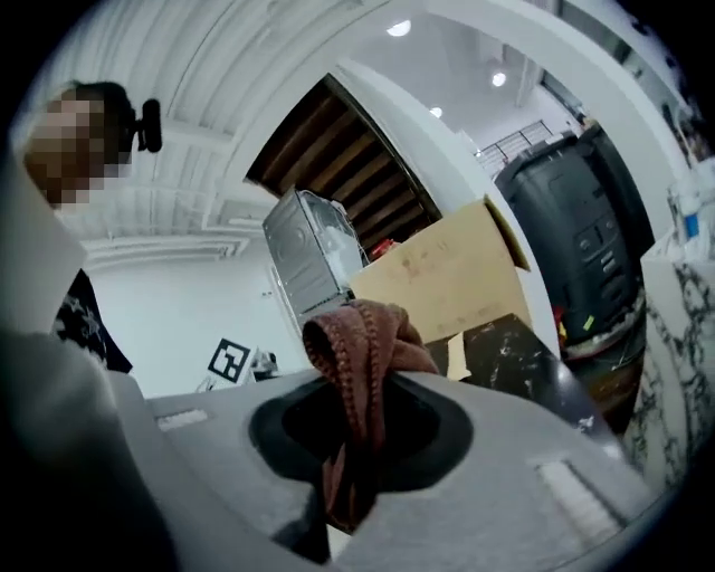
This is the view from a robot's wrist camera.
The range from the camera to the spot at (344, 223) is 1.35 metres.
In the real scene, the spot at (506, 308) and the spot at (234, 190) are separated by 2.34 metres, point to point.
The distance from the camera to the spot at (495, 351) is 0.28 metres.
